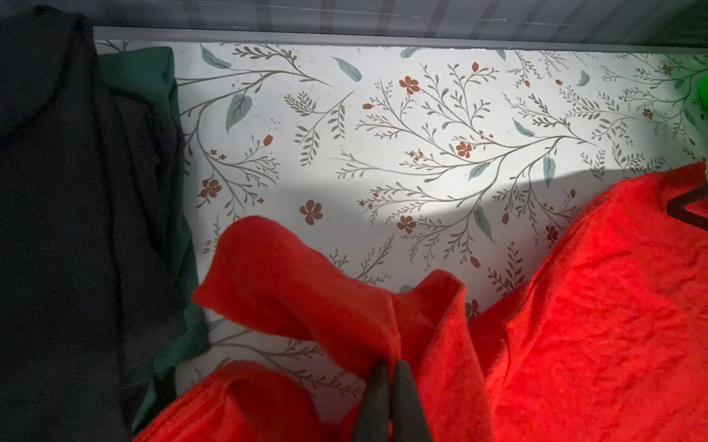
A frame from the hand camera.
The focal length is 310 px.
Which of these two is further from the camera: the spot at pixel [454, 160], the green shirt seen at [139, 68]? the spot at pixel [454, 160]
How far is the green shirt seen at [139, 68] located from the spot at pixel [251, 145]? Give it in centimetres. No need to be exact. about 8 centimetres
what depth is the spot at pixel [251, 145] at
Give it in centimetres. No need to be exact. about 24 centimetres
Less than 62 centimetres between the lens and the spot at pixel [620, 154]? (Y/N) Y
